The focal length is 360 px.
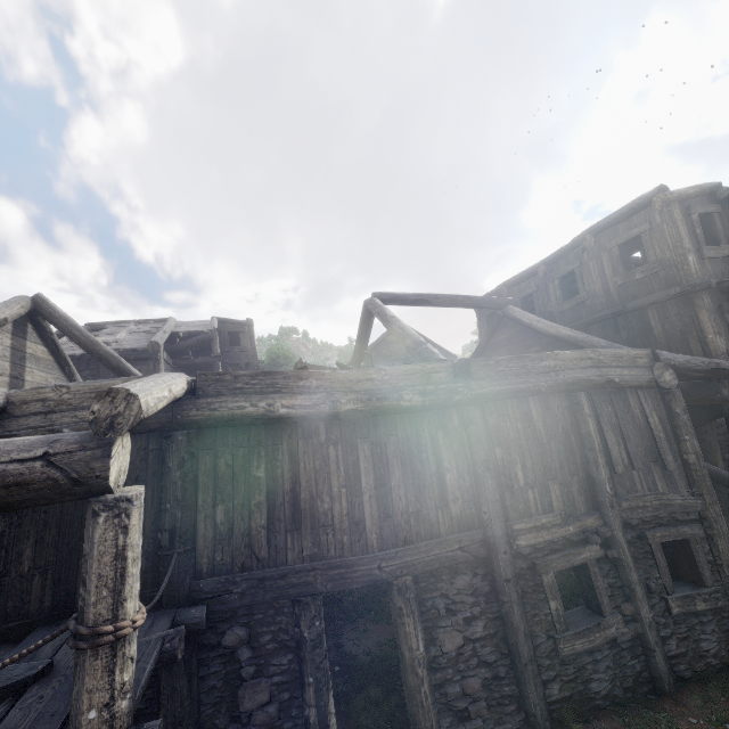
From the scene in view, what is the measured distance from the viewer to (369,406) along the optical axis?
601 cm

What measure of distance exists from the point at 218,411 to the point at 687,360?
951 cm

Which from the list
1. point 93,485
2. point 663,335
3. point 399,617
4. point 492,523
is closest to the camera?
point 93,485

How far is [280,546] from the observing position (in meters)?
5.27

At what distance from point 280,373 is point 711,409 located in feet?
35.0

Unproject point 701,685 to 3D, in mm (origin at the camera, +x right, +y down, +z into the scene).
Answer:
(5707, 5436, 6180)

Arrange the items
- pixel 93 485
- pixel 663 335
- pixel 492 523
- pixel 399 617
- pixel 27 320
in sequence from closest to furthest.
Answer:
pixel 93 485, pixel 399 617, pixel 492 523, pixel 27 320, pixel 663 335

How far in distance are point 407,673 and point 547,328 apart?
8.82 meters

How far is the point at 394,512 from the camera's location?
5.80 meters

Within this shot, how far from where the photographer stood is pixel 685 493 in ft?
23.7

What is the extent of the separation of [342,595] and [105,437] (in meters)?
7.97

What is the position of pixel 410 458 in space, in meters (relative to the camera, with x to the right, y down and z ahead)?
(0.77, 1.57, 6.07)

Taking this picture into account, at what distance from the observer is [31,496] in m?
2.88

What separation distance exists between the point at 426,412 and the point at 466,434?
80 centimetres

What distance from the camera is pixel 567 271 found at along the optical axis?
12961 millimetres

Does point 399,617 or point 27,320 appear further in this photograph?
point 27,320

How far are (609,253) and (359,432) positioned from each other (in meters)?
10.6

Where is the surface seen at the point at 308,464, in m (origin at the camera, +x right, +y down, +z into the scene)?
(-0.87, 1.54, 5.64)

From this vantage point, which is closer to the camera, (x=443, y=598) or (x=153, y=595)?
(x=153, y=595)

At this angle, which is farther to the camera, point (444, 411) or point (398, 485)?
point (444, 411)

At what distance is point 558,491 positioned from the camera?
21.6 feet

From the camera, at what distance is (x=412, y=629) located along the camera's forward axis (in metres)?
5.38

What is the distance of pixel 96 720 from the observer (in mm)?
2688
